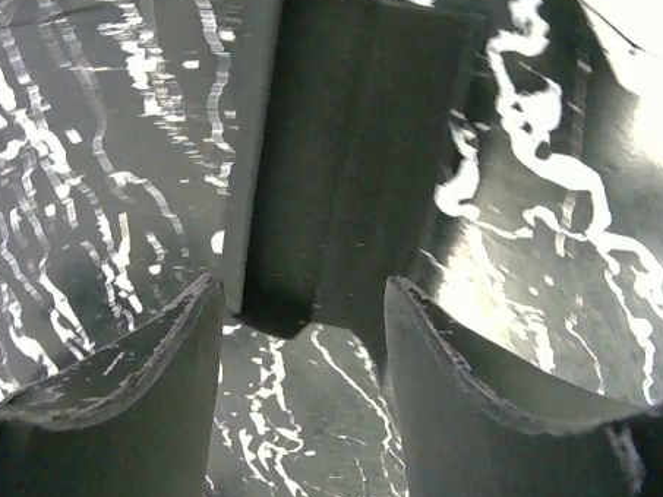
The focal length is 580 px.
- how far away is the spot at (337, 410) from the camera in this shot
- 319 millimeters.
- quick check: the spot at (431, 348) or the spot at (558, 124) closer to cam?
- The spot at (431, 348).
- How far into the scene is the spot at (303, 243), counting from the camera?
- 294 millimeters.
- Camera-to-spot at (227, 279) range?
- 322 millimeters.
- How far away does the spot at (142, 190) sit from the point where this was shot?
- 328 millimeters.
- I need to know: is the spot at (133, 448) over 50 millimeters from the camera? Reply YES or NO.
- YES.
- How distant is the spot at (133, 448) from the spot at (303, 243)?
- 222 millimeters.
